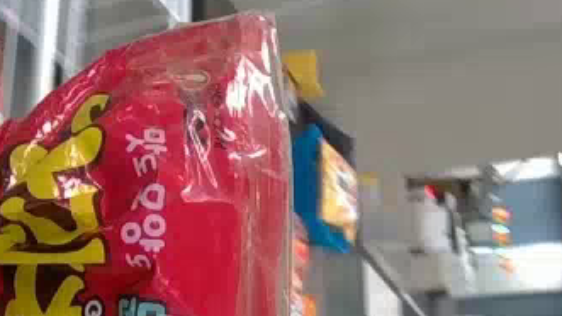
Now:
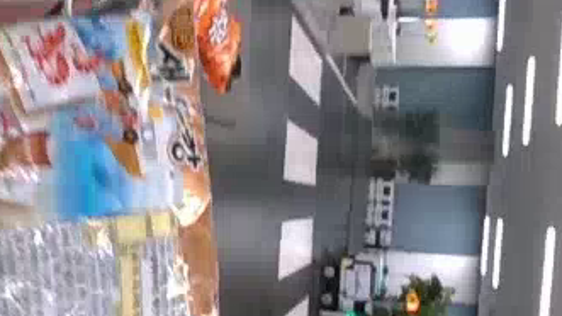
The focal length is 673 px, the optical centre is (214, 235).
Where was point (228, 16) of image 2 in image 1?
[304, 299]
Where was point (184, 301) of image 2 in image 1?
out of view
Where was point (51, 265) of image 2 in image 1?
out of view
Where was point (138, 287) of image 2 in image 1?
out of view
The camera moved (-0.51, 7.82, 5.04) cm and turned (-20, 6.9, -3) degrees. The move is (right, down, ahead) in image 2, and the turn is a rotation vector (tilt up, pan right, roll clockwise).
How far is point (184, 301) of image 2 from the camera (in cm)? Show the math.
Same point in image 1: out of view, so can't triangulate
Depth ≈ 27.2 cm
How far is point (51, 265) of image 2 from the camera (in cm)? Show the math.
Same point in image 1: out of view, so can't triangulate
Depth ≈ 24.5 cm
